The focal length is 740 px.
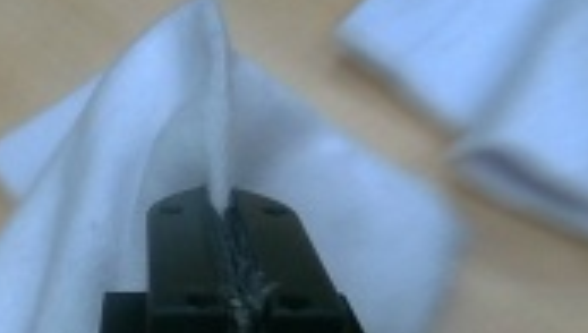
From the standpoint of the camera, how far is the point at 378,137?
8.38 inches

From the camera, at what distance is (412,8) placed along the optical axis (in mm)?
239

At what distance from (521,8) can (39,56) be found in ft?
0.479

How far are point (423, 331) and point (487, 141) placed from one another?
0.049m

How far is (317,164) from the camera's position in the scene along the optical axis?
18.9 centimetres

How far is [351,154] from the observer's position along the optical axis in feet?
0.640

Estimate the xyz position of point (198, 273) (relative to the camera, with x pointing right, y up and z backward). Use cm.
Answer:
(-1.1, -1.2, -8.5)

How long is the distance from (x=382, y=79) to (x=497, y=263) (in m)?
0.063

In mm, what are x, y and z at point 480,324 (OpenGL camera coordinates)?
(43, -38, -185)

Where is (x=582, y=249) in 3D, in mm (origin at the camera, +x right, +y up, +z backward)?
(70, -21, -199)

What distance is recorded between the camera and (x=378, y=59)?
22.7 cm

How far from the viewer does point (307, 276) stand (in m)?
0.084

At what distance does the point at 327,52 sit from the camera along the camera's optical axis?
0.752 ft

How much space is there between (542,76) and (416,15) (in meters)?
0.048

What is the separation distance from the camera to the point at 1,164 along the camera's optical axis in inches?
7.71

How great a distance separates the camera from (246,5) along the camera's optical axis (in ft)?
0.781
